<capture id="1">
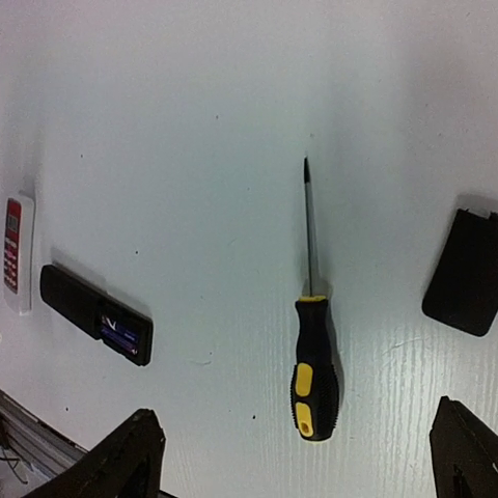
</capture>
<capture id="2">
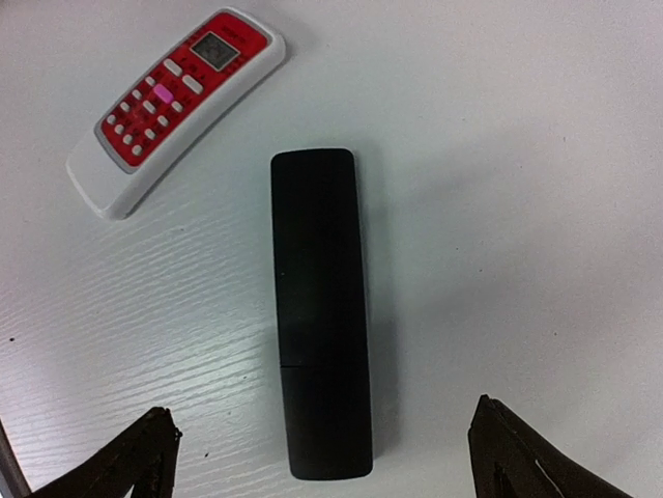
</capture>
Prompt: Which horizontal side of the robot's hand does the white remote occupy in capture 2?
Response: left

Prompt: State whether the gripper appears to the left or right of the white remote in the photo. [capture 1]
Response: right

